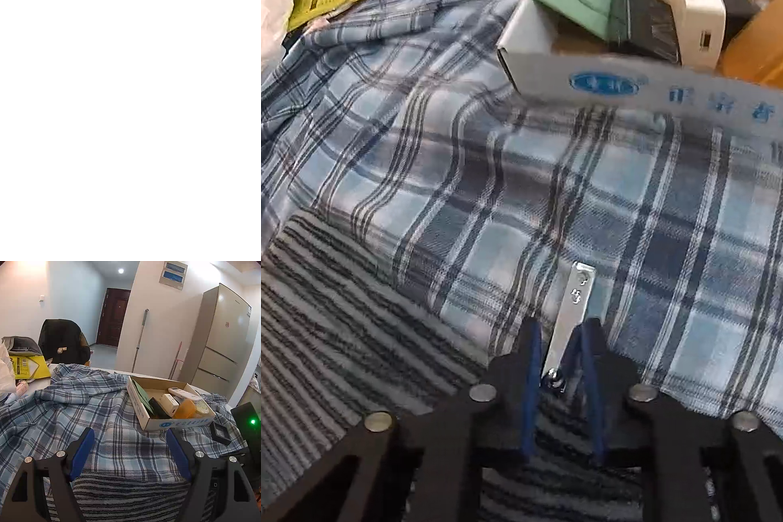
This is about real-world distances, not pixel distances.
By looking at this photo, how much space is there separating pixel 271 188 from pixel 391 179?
0.467ft

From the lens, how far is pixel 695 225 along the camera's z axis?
12.7 cm

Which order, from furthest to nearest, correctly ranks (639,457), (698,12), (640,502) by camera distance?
(698,12), (640,502), (639,457)

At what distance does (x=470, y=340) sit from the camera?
13.8 cm

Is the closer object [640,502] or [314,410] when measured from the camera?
[640,502]

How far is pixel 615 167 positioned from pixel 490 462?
0.413ft

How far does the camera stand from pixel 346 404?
11.4 centimetres

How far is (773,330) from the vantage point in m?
0.106

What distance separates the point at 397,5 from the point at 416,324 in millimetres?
287

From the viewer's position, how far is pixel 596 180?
14.3cm

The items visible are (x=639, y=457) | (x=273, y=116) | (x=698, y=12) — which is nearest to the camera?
(x=639, y=457)

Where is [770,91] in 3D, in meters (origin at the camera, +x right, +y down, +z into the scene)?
(0.097, -0.066, 0.095)

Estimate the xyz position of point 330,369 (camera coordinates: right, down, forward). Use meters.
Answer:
(-0.082, 0.046, 0.123)

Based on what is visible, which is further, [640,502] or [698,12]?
[698,12]

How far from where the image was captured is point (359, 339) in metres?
0.131

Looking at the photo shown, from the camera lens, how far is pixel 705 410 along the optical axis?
10.6 cm

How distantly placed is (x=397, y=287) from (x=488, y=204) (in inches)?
2.26

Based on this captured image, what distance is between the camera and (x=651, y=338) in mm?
120

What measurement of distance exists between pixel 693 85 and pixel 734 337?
0.103 meters

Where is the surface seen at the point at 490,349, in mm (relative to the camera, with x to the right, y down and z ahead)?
(-13, 36, 136)

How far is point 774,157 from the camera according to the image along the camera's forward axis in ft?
0.397

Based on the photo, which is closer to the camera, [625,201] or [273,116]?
[625,201]

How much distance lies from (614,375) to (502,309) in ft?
0.209
